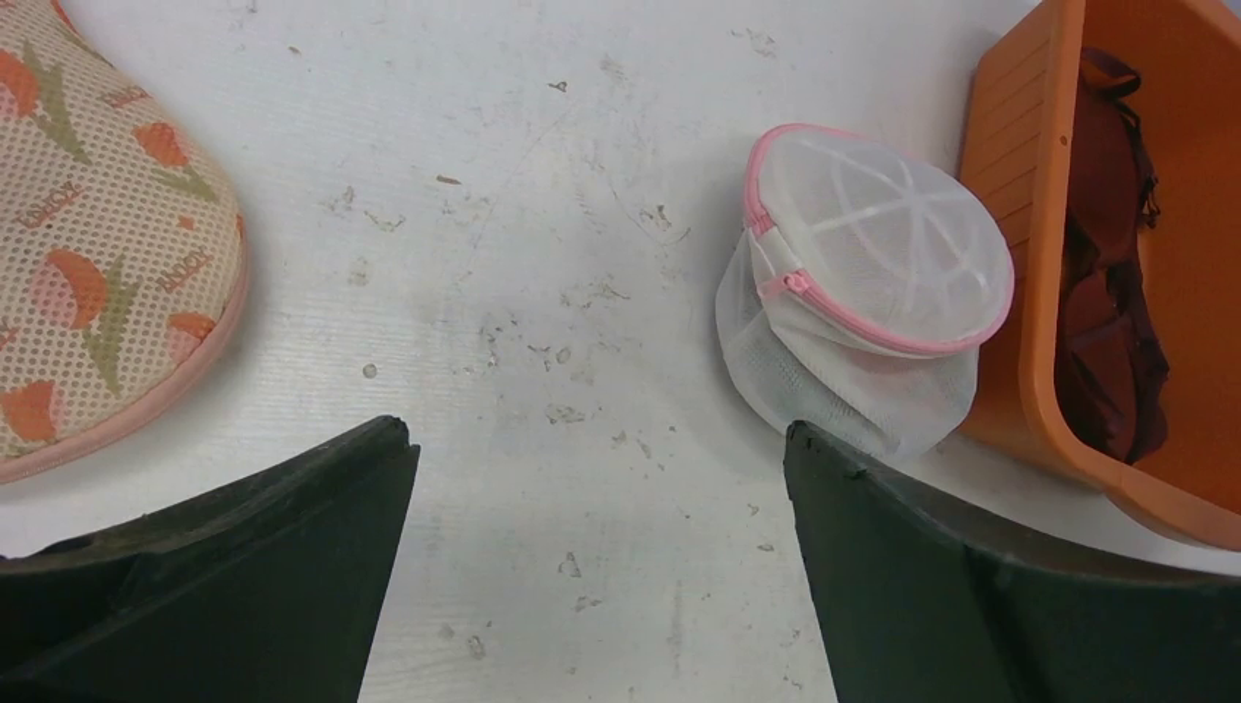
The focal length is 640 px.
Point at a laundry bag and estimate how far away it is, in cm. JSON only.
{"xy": [864, 296], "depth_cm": 29.8}
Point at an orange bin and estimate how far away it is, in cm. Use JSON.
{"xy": [1174, 37], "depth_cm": 47.3}
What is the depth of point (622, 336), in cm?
36.4
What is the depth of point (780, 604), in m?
0.375
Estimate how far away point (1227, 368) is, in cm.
47.5
